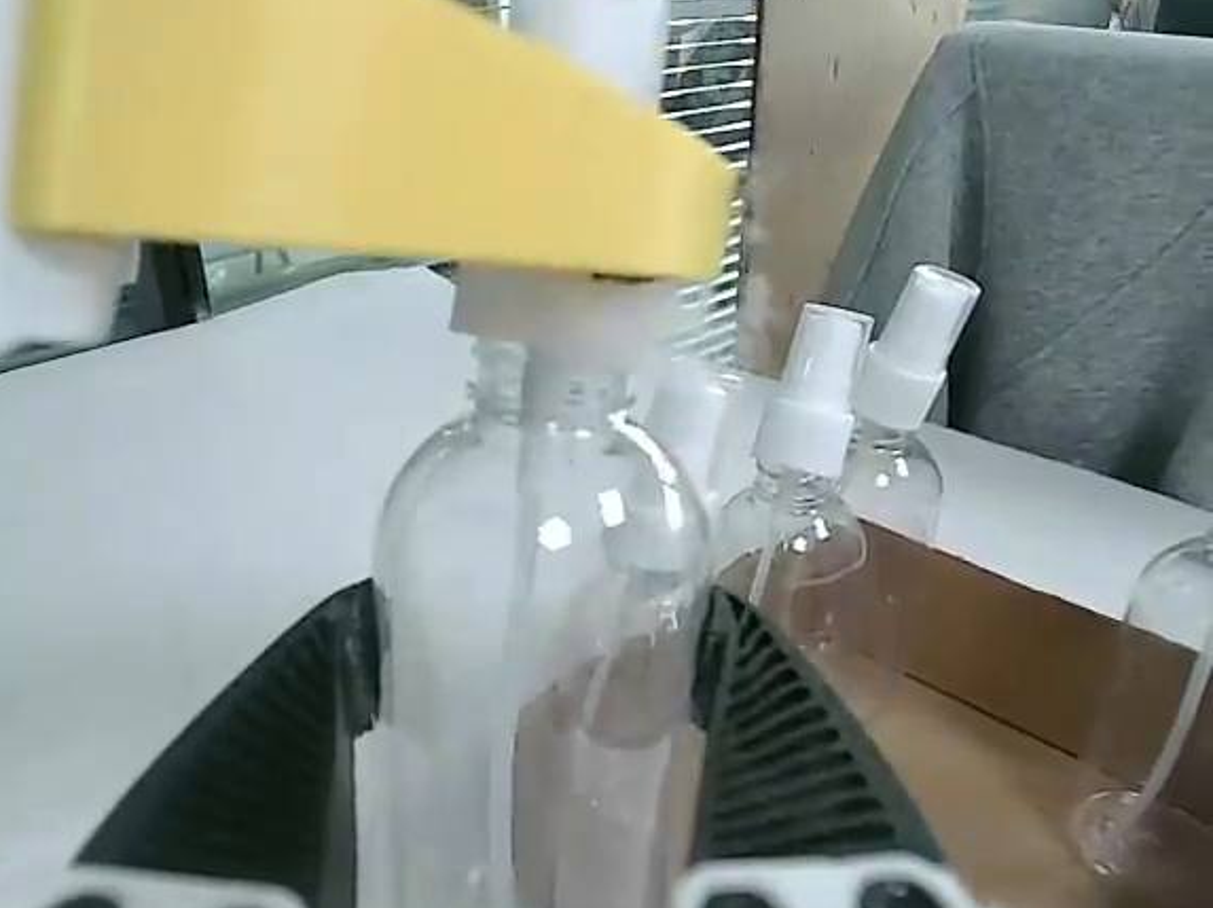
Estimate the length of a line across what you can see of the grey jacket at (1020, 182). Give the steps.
Physical size ≈ 19.8 cm
Edges: (1020, 24), (1020, 445)
Size in pixels = 445 - 24 = 421 px
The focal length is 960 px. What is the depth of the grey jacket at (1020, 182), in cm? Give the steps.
Distance = focal length × physical size / size in pixels = 960 × 19.8 / 421 = 45.1 cm
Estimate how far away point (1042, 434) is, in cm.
47.3
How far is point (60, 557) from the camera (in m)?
0.429
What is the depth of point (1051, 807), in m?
0.281
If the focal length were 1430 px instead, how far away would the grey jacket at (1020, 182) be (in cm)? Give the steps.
Distance = focal length × physical size / size in pixels = 1430 × 19.8 / 421 = 67.3 cm
